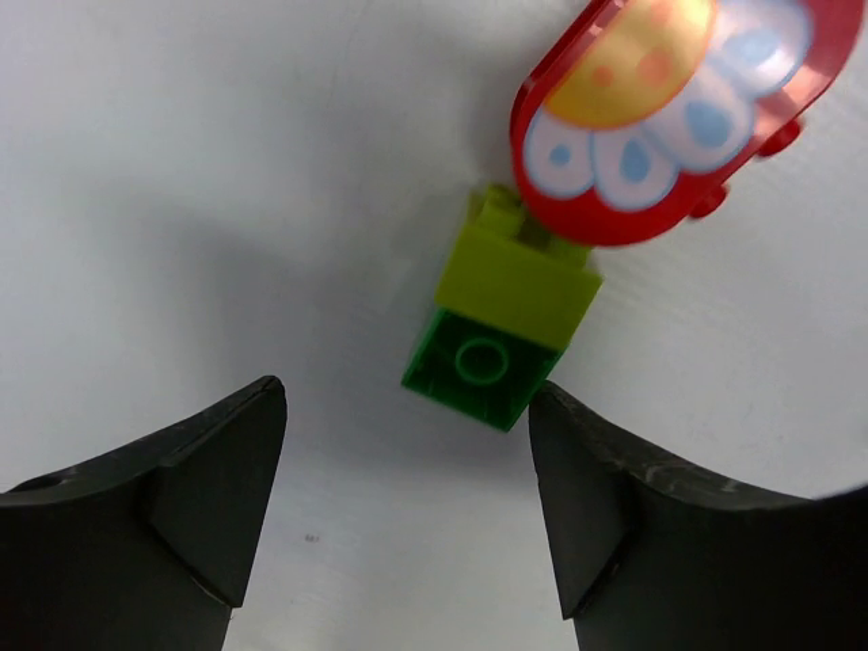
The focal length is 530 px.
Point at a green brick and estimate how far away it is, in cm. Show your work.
Location: (471, 366)
Endpoints: (422, 342), (534, 393)
Apparent span = sqrt((534 - 422)**2 + (393 - 342)**2) = 123 px
True span ~ 3.2 cm
Distance = focal length * true span / apparent span = 530 * 3.2 / 123 = 13.8 cm
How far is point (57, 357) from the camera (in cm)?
17.9
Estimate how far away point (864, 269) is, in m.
0.133
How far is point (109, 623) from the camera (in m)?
0.071
